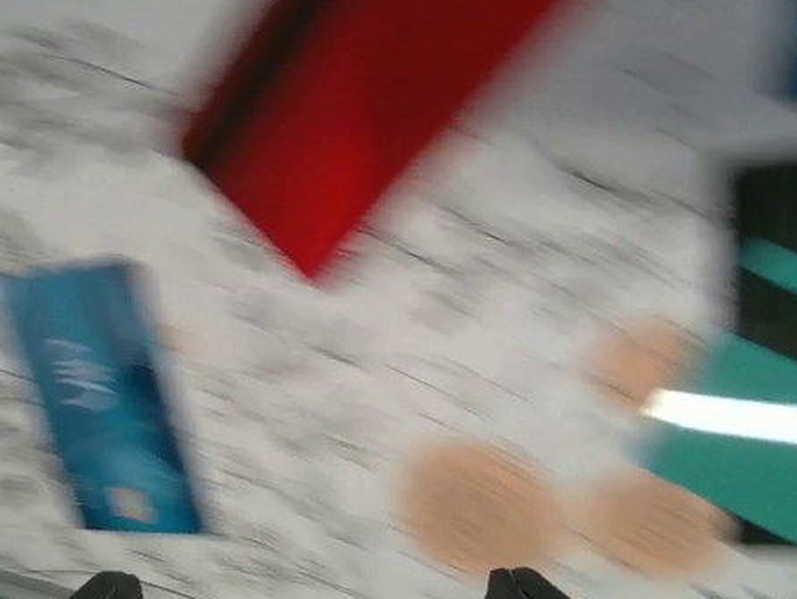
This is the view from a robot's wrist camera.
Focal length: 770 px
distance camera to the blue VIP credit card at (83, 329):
21.7 centimetres
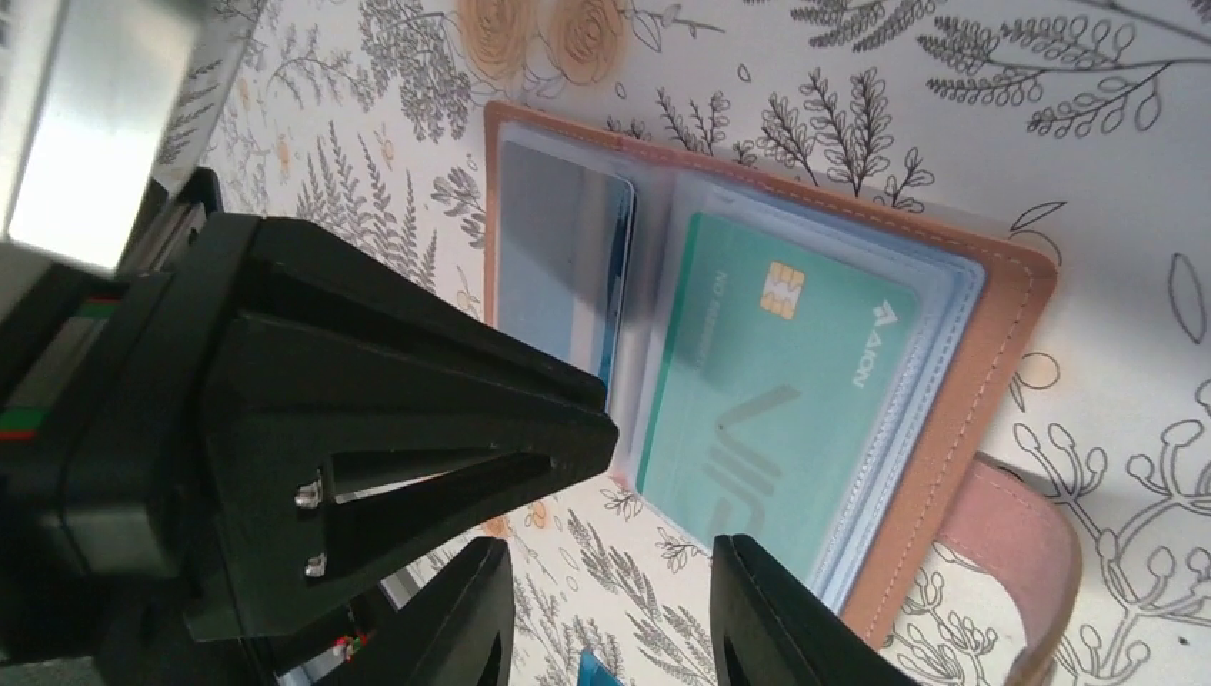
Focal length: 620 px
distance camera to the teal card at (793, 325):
12.9 centimetres
